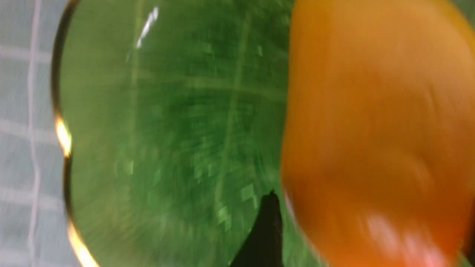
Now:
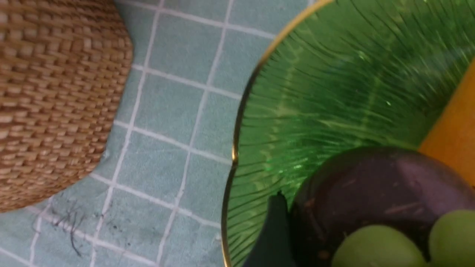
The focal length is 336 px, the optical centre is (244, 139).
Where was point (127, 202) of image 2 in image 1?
out of view
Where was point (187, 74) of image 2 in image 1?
[3, 35]
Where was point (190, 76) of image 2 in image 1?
[7, 36]
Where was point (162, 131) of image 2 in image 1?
out of view
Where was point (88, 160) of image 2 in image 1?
out of view
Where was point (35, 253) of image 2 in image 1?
out of view
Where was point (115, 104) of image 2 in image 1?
out of view
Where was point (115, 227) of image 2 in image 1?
out of view
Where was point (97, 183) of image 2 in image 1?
out of view
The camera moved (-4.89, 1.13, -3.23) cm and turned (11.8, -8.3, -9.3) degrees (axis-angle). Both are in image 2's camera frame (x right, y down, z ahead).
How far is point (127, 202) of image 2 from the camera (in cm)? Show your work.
Same point in image 1: out of view, so can't triangulate
Depth ≈ 23.2 cm
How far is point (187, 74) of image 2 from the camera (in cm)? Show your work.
Same point in image 1: (3, 35)
Lens distortion: small
With the camera's turn undone = (3, 35) rotated by (-11.8, 8.3, 9.3) degrees = (91, 84)
Parallax in x = 91 − 187 = -96 px
Pixels from centre = 91 − 244 = -153 px
Depth = (focal length × move right − pixels from centre × move ahead) / parallax = (336 × (-4.89) − (-153) × (-3.23)) / (-96) = (-1643.04 − 494.19) / (-96) = -2137.23 / (-96) = 22.3 cm
